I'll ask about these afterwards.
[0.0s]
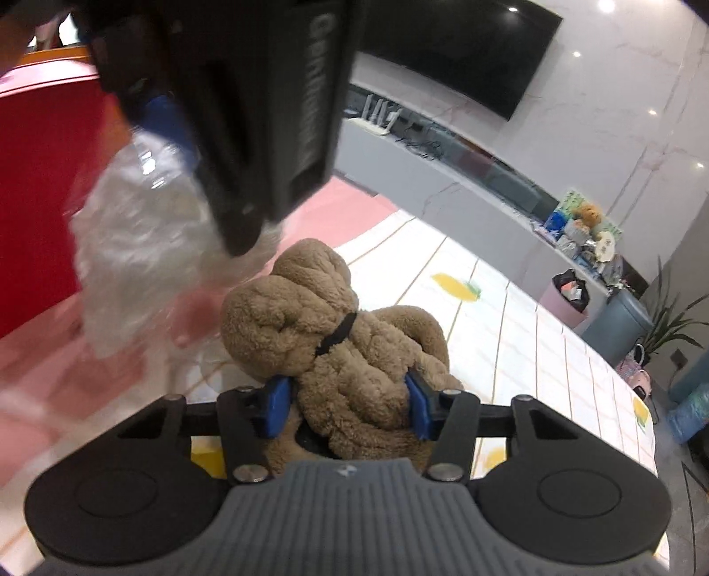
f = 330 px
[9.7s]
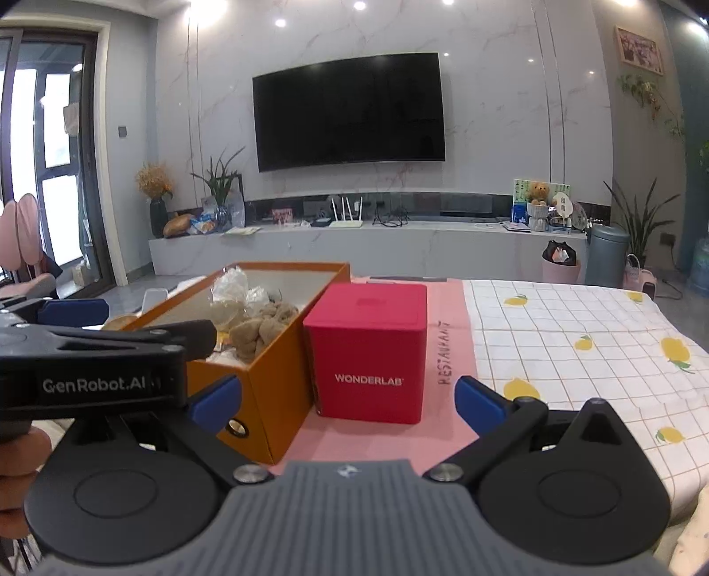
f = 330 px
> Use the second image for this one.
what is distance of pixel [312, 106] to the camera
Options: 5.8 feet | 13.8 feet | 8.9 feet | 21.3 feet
5.8 feet
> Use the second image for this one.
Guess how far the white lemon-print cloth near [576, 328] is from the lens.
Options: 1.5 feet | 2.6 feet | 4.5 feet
1.5 feet
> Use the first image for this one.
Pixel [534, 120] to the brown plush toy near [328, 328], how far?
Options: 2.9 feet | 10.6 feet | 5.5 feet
5.5 feet
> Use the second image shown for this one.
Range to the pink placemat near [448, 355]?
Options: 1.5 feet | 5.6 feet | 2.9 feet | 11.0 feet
1.5 feet
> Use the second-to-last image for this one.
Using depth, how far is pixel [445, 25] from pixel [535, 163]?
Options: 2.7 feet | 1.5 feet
2.7 feet
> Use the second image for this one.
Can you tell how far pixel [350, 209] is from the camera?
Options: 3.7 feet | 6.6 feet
6.6 feet
